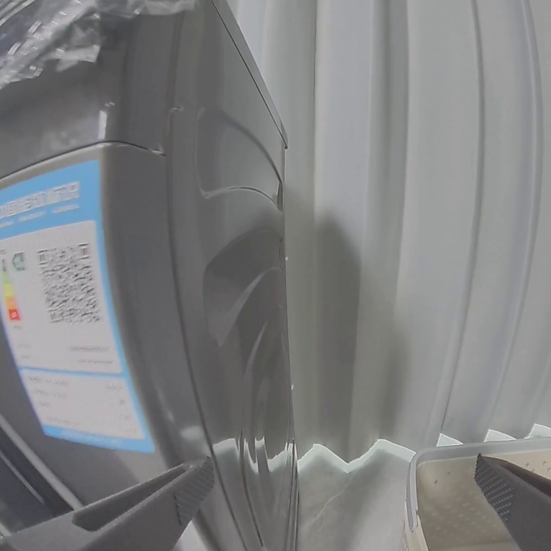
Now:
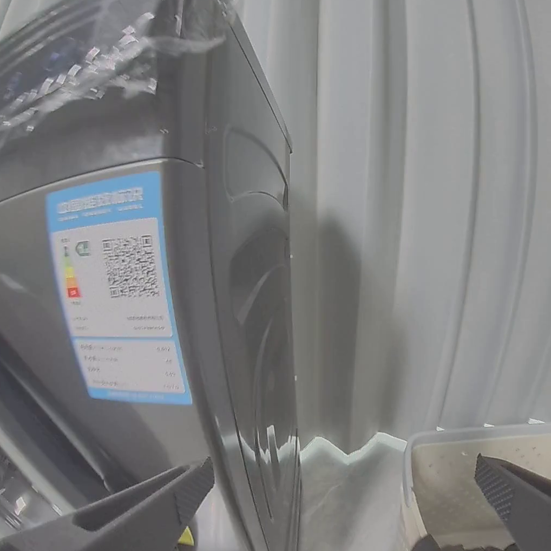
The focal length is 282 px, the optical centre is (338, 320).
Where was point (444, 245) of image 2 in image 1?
[447, 247]
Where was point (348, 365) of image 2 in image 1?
[348, 372]
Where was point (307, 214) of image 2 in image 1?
[304, 215]
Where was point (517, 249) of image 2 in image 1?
[523, 251]
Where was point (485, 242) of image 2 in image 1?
[490, 244]
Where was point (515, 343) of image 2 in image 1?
[520, 348]
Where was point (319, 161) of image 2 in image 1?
[316, 159]
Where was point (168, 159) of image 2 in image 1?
[110, 143]
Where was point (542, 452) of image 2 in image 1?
[550, 464]
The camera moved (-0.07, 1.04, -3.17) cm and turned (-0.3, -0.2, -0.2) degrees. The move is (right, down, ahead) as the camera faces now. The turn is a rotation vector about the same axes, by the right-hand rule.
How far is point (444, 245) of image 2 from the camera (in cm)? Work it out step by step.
In image 1: (447, 247)
Lens distortion: too large to triangulate
Depth by eye ~ 65.4 cm
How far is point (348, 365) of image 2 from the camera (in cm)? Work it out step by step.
In image 1: (348, 372)
Lens distortion: small
With the camera's turn undone = (348, 372) rotated by (0.3, 0.2, 0.2) degrees = (349, 371)
Parallax in y = 371 - 365 = 6 px, too small to triangulate
Depth by eye ~ 72.5 cm
